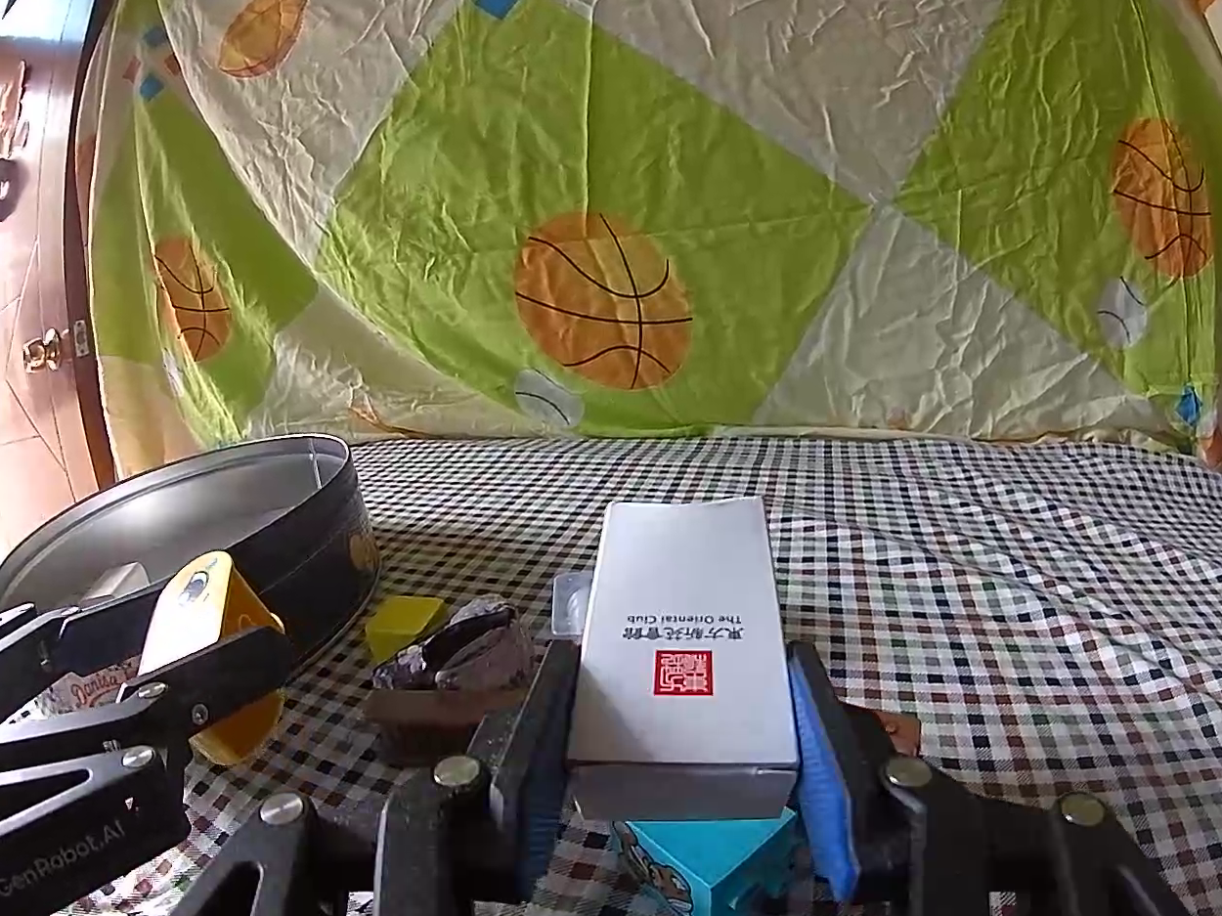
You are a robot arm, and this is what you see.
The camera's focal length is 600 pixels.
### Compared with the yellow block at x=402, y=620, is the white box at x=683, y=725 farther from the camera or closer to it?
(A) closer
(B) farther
(A)

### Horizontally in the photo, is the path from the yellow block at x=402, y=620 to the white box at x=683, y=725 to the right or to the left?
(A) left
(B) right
(B)

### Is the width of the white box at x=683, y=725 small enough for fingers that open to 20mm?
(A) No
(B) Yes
(A)

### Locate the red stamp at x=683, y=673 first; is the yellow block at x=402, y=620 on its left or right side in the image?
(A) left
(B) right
(A)

